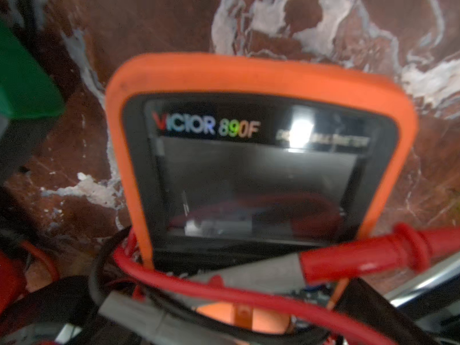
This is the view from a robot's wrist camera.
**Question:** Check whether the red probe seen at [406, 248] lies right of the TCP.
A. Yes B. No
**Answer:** A. Yes

